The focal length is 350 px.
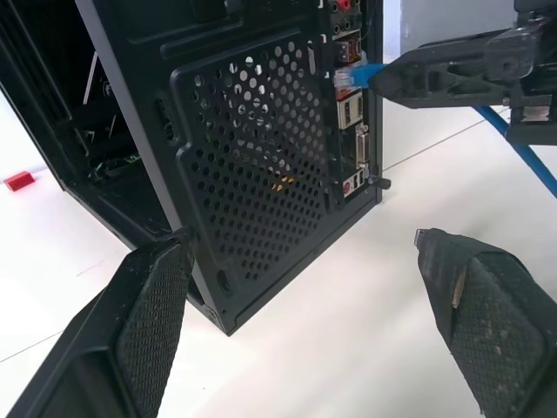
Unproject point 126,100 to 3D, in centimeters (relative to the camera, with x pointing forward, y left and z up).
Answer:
(14.2, 6.3, 4.6)

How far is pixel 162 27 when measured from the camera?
0.459 ft

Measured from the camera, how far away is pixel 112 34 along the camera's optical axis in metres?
0.128

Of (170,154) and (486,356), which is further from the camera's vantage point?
(170,154)

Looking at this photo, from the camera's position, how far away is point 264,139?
198mm

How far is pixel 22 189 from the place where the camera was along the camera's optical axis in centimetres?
47.9

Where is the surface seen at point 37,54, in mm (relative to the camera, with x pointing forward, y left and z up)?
(382, 271, 177)

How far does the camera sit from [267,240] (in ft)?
0.737

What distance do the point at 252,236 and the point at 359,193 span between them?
120 millimetres

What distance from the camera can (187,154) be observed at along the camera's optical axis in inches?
6.45

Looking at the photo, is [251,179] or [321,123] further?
[321,123]

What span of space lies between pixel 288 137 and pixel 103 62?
10.7cm

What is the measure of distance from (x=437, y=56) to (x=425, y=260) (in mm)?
109

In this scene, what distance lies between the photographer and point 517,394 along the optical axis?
6.1 centimetres

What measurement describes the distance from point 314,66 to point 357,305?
0.156 meters

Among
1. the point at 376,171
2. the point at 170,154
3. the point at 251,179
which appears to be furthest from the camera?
the point at 376,171

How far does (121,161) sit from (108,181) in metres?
0.045

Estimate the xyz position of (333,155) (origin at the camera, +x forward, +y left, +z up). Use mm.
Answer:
(249, -41, 40)

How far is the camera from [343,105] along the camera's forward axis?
0.241m

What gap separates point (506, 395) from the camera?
0.064m

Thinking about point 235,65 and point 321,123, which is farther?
point 321,123

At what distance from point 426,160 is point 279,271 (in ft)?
0.720

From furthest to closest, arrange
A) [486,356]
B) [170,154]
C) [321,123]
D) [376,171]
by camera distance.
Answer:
[376,171] > [321,123] > [170,154] > [486,356]
